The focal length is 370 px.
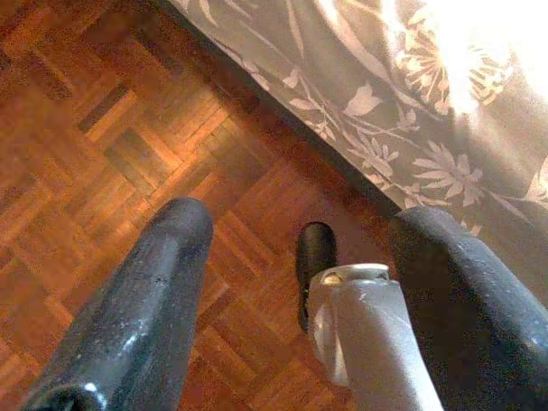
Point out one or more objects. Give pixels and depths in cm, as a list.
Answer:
- parquet floor (76, 120): 71.1 cm

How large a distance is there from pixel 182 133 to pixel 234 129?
100 mm

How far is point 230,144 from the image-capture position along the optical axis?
691 millimetres

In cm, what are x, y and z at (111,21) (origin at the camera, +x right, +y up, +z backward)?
(-32.7, 37.0, -71.9)

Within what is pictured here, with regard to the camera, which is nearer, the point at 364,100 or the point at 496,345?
the point at 496,345

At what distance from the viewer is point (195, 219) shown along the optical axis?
0.293 feet

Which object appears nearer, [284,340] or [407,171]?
[407,171]

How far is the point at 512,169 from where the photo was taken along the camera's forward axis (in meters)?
0.268

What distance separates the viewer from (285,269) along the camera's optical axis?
67.7cm

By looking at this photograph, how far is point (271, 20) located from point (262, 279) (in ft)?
1.513

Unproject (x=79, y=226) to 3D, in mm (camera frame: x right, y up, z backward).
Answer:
(-372, -40, -693)

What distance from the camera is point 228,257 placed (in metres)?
0.683

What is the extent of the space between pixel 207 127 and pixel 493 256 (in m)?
0.666

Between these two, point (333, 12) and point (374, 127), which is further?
point (374, 127)

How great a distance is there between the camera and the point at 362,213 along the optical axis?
66.9cm

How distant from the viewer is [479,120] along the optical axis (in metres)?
0.263

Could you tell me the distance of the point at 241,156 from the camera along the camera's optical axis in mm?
689

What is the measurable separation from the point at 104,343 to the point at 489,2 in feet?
0.995
